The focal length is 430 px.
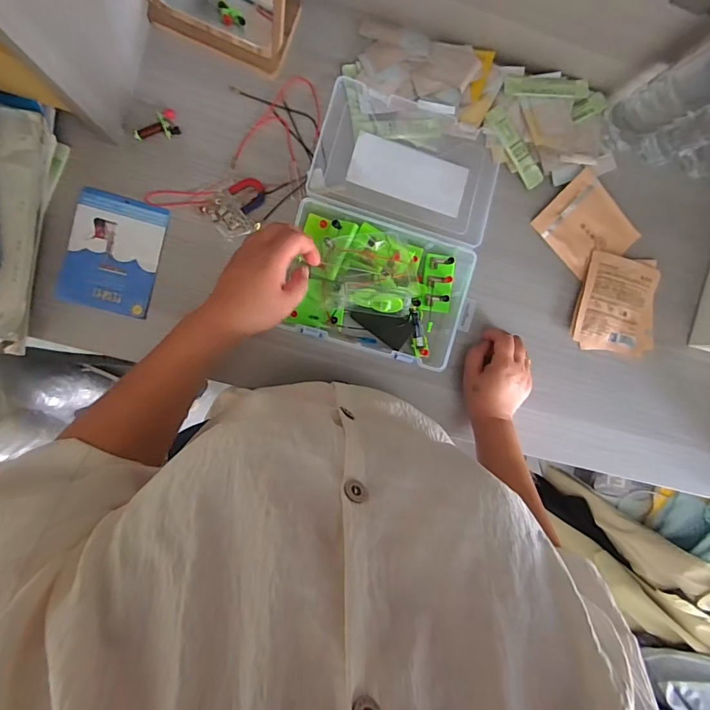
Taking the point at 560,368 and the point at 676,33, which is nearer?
the point at 676,33

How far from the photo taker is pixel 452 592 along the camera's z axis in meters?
0.228

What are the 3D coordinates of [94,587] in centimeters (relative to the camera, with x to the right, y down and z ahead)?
(-12.0, 10.7, 19.7)

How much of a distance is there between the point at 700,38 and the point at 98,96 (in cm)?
63.9

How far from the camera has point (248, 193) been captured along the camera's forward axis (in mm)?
536

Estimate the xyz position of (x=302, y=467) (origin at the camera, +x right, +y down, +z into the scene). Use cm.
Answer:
(-3.2, 6.9, 26.3)

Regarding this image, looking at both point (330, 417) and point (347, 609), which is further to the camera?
point (330, 417)

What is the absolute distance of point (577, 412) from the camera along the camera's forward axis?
2.026 feet

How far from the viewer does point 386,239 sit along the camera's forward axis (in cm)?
51.8

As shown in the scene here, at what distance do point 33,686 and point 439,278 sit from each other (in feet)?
1.677

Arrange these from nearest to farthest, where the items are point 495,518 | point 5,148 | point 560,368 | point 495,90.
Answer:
point 495,518 < point 5,148 < point 495,90 < point 560,368

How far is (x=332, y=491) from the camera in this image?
25.6 centimetres

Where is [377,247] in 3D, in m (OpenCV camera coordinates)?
(0.028, -0.130, 0.520)

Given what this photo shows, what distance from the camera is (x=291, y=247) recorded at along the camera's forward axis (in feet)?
1.398

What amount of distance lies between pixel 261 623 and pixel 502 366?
0.425 meters

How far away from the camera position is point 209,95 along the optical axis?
0.524 m

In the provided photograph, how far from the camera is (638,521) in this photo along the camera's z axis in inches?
34.66

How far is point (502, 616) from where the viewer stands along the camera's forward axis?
0.224 meters

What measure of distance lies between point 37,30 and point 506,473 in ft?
2.010

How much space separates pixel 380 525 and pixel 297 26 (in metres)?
0.586

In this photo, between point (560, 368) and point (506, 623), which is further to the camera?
point (560, 368)

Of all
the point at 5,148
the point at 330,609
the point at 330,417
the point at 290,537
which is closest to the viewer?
the point at 330,609
